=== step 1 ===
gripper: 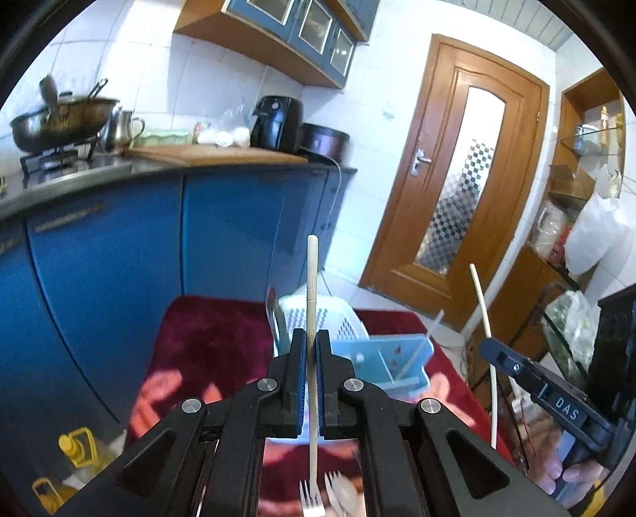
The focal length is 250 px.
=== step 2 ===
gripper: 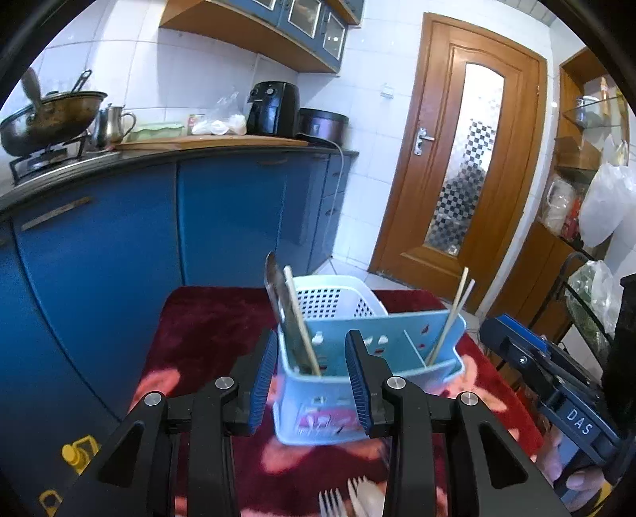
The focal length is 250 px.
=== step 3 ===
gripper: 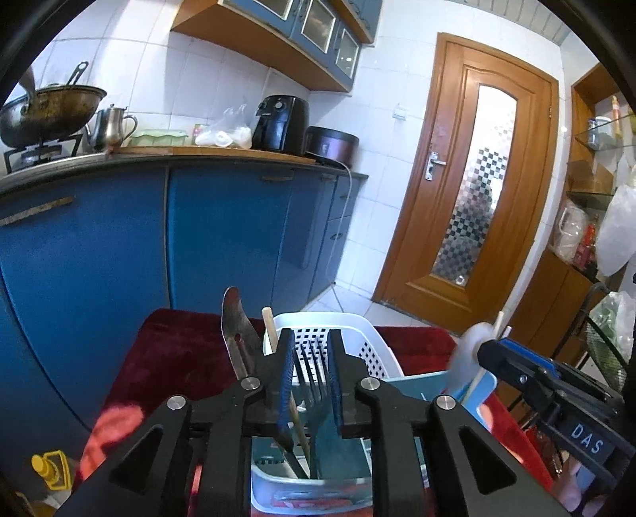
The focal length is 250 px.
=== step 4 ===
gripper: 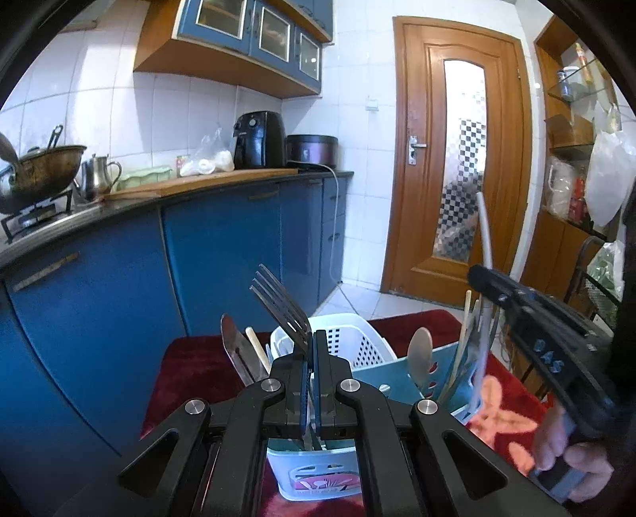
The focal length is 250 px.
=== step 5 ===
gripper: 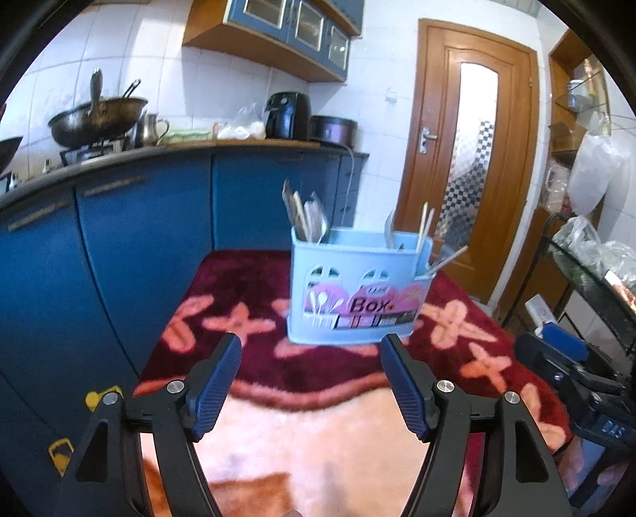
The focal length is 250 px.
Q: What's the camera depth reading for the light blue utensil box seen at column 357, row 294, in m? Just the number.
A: 0.283
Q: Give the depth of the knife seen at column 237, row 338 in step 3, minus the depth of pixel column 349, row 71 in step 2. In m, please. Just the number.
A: -1.070
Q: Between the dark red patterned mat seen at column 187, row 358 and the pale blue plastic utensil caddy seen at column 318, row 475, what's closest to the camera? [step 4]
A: pale blue plastic utensil caddy
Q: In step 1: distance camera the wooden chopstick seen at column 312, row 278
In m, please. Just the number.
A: 0.123
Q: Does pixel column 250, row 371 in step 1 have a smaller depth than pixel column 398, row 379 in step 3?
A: no
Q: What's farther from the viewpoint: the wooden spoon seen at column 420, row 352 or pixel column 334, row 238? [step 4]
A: pixel column 334, row 238
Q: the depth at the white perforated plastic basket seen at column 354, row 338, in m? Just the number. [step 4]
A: 0.324
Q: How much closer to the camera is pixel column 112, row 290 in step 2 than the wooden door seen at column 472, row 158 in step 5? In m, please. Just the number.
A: 0.806
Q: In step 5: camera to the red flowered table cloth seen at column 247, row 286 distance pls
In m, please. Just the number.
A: 0.423
